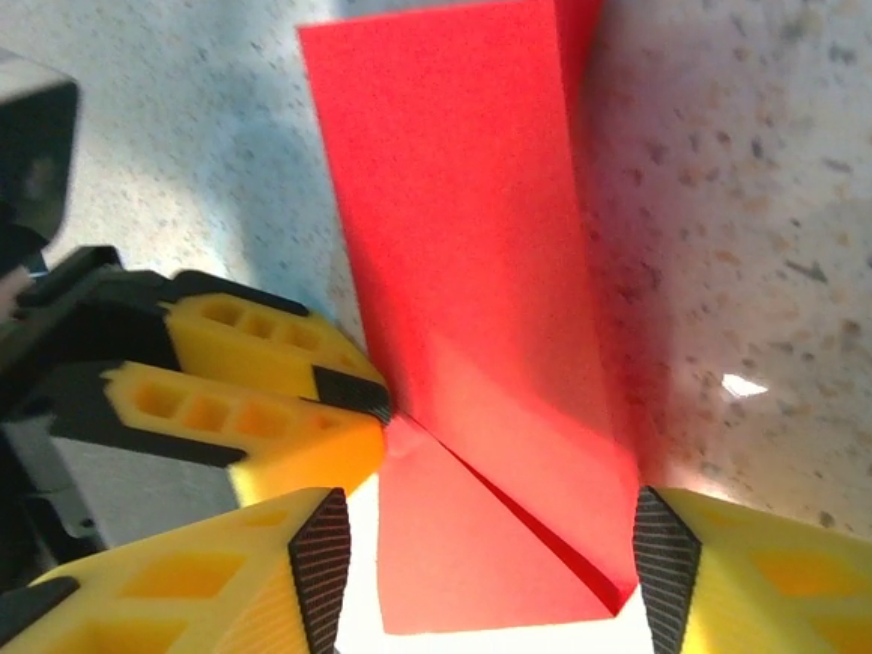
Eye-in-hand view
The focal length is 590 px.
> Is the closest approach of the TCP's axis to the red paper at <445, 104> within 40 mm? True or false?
False.
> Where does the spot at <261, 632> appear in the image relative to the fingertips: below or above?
Below.
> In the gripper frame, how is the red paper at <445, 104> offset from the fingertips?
Left: 8 mm, then up: 57 mm, then forward: 43 mm.
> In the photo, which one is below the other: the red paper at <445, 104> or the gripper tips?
The gripper tips.
